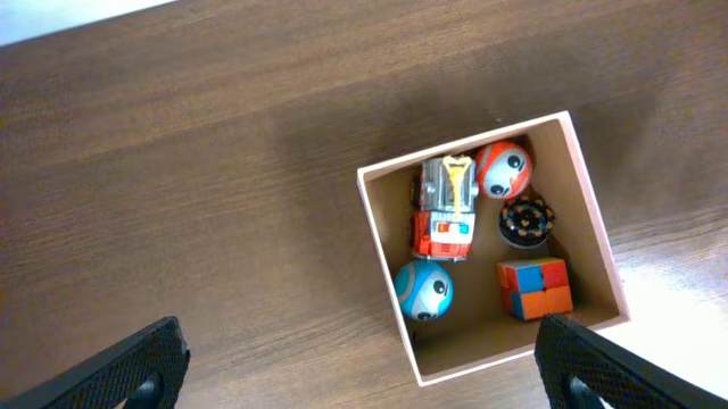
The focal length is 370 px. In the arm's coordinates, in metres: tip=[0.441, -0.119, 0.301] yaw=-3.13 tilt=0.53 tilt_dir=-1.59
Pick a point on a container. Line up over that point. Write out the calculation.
Container: at (382, 257)
Spot straight below the gripper: (358, 256)
Gap right in the picture: about 0.020 m
Gap up in the picture: about 0.006 m
Picture right, in the arm's axes = (cos(yaw), sin(yaw)) = (cos(-3.13), sin(-3.13)) = (-1.000, -0.012)
Picture up, in the arm's axes = (-sin(yaw), cos(yaw)) = (0.012, -1.000)
Move = gap right * picture right + gap up * picture up = 0.020 * (-1.000, -0.012) + 0.006 * (0.012, -1.000) = (-0.020, -0.006) m
Goal = tip + move = (0.441, -0.119) + (-0.020, -0.006) = (0.421, -0.125) m
Distance to move = sqrt((-0.020)^2 + (-0.006)^2) = 0.021 m
Lined up before moving (within 0.02 m)? 0.021 >= 0.02, so no
